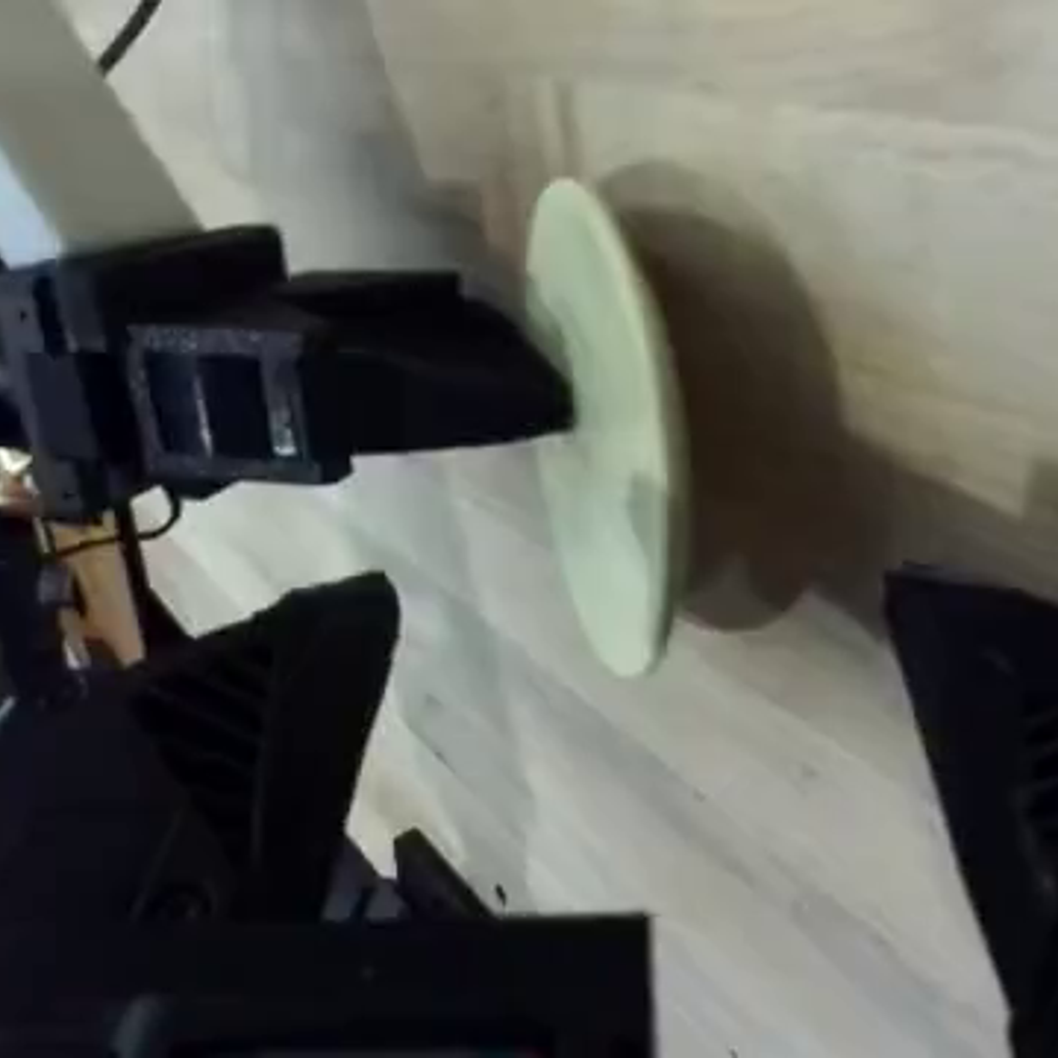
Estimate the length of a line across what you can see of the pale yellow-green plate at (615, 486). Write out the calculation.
Actual size ≈ 10.4 cm
Opposite edges: (594, 196), (628, 673)
Size in the image = √((628 − 594)² + (673 − 196)²) = 478 px
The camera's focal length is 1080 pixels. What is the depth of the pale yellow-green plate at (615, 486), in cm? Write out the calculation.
Distance from the camera = focal length × actual size ÷ size in the image = 1080 × 10.4 ÷ 478 = 23.5 cm
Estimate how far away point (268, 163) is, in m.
0.42
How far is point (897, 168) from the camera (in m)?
0.19
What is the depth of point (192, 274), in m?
0.28
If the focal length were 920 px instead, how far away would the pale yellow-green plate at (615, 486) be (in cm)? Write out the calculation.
Distance from the camera = focal length × actual size ÷ size in the image = 920 × 10.4 ÷ 478 = 20.0 cm
